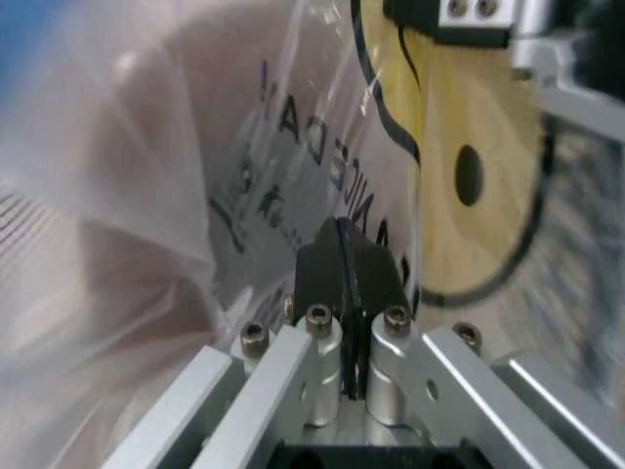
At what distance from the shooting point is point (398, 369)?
8.5 cm

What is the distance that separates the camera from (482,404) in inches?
2.40

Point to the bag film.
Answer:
[147, 196]

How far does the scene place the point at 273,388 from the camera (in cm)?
6.6

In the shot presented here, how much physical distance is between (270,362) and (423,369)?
0.04 meters

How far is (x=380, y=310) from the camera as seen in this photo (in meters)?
0.10

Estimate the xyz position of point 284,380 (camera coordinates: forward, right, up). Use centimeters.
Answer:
(6.7, -0.5, -2.3)

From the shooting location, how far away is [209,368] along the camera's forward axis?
0.07 metres

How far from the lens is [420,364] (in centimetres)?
7.8

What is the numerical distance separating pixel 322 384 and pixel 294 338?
0.02 meters

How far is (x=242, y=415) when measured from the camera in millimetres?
60

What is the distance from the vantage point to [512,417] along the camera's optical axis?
0.06m

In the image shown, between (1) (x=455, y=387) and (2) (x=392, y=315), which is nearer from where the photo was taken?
(1) (x=455, y=387)

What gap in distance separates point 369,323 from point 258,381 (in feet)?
0.13

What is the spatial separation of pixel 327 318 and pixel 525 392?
0.05 metres

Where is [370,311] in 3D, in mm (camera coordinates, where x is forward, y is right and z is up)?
(95, 18, -17)

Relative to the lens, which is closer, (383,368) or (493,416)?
(493,416)
